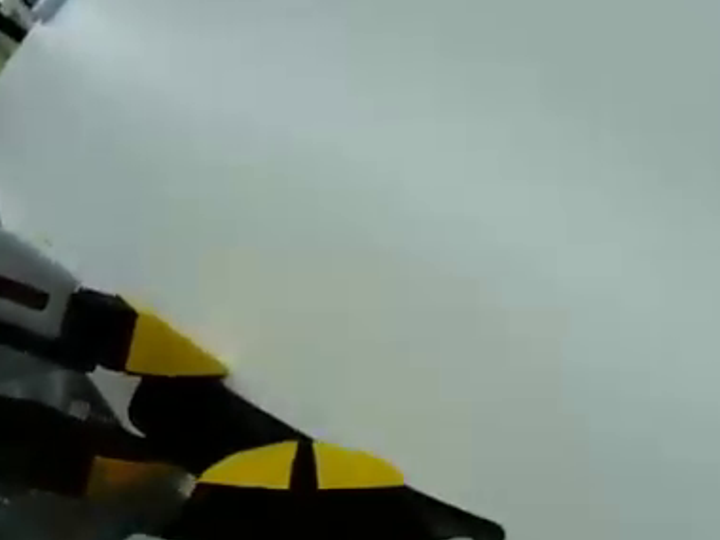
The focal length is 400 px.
distance from camera to the spot at pixel (417, 431) ... 127 millimetres
viewer distance to the spot at pixel (23, 103) ... 305 millimetres
depth diff the spot at pixel (23, 72) - the broad white tabletop at (487, 141) ... 198 millimetres
distance between the dark remote at (207, 417) and the broad white tabletop at (487, 141) ... 151 millimetres
the dark remote at (207, 417) depth from viewpoint ... 137 millimetres
d(the spot at pixel (324, 220), the spot at pixel (23, 103)) ... 427 millimetres
the spot at pixel (154, 461) / the spot at pixel (368, 152) distance ... 150 millimetres
